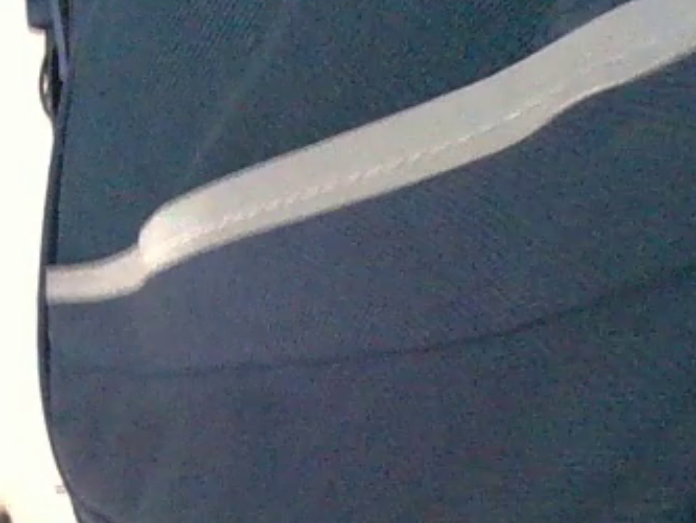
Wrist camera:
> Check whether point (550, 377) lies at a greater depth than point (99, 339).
nope
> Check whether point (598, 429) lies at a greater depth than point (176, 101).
nope
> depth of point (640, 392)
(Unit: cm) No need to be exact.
Its depth is about 12 cm.
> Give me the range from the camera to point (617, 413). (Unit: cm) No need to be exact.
Point (617, 413) sits about 12 cm away.
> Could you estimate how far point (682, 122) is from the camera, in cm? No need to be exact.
12 cm or so.
